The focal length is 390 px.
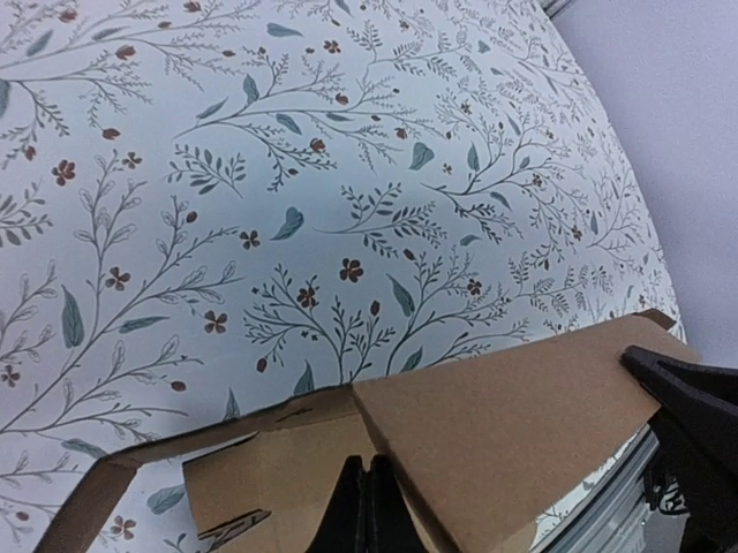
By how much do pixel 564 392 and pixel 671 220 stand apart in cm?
63.1

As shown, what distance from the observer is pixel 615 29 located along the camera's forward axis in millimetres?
519

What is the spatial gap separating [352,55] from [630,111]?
540 millimetres

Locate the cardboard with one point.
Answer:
[507,426]

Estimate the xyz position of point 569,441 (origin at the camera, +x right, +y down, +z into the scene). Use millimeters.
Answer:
(53, 45, 86)

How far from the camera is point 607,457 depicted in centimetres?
8.2

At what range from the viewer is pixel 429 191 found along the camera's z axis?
12.01 inches

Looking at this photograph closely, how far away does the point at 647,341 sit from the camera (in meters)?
0.15

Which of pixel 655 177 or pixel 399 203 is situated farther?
pixel 655 177

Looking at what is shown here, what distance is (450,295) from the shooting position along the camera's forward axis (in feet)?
0.94

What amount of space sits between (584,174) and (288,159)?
37.6 cm

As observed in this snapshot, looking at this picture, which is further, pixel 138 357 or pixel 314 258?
pixel 314 258

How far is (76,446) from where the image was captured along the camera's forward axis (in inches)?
6.18

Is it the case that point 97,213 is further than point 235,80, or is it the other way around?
point 235,80

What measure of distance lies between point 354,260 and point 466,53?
29.9 cm

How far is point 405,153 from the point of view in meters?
0.30

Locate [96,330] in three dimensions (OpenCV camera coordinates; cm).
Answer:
(-14.7, 3.3, 17.9)

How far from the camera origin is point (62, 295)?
0.17 metres
